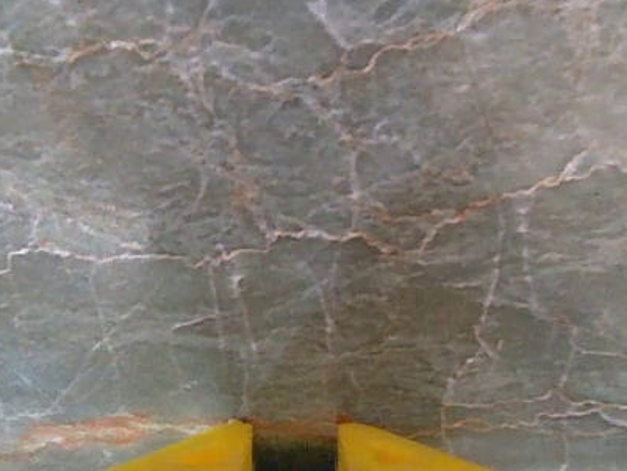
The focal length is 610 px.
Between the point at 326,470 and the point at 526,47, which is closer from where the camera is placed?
the point at 526,47

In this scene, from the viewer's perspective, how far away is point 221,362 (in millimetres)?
87

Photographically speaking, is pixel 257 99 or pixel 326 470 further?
pixel 326 470

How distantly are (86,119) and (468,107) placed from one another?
1.76 inches

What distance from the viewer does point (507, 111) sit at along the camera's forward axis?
0.070 m

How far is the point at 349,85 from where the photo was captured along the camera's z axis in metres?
0.069

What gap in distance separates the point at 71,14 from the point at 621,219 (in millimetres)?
69

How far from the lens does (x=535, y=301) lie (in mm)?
81

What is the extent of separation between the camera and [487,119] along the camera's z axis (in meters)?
0.071

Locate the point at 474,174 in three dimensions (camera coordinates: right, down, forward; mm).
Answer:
(19, -7, 74)

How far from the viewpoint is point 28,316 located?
0.084 meters

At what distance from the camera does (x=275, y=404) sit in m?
0.090

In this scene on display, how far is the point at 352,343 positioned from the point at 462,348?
0.015m

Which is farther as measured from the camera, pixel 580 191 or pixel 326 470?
pixel 326 470

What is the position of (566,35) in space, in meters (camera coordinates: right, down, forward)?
(0.027, -0.022, 0.066)

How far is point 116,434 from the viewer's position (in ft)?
0.306

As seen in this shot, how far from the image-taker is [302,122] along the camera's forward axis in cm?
7.1

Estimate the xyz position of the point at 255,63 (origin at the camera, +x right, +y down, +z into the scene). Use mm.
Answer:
(-7, -19, 68)

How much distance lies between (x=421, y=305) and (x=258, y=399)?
0.028 metres

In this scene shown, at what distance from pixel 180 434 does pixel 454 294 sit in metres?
0.046
